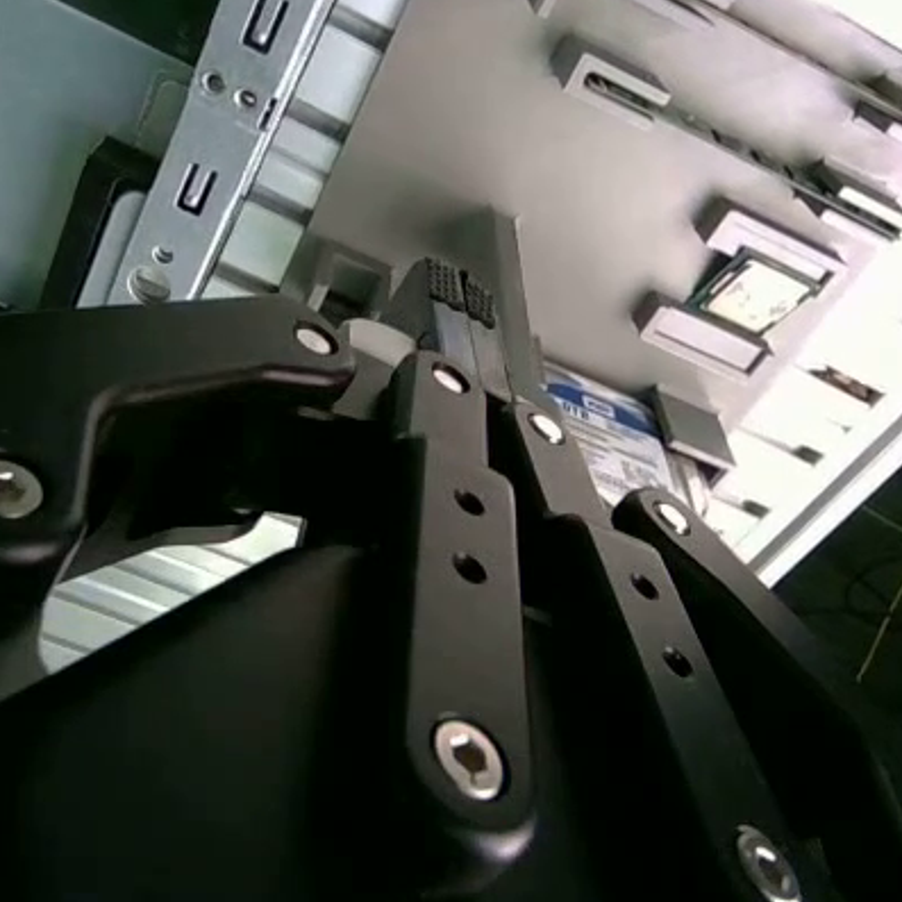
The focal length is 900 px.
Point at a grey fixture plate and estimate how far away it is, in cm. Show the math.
Position in the image: (466, 123)
Opposite edges: (398, 27), (857, 272)
Apparent size = sqrt((857 - 398)**2 + (272 - 27)**2) = 520 px
Real size ~ 21.3 cm
Distance from the camera = focal length * real size / apparent size = 900 * 21.3 / 520 = 36.9 cm
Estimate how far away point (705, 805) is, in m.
0.069
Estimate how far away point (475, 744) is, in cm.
6.7
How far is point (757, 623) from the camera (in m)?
0.105
